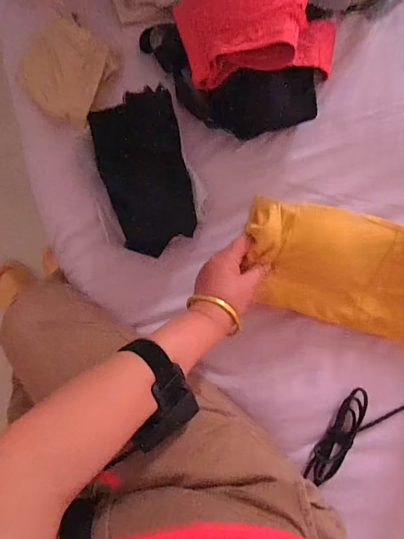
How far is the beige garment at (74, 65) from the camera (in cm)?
50.2
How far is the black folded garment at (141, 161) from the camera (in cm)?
48.0
